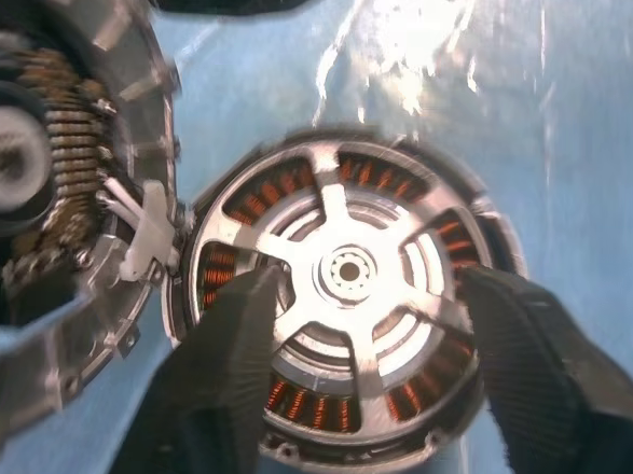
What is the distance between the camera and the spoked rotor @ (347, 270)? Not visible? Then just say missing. 127mm
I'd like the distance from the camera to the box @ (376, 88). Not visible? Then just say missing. missing
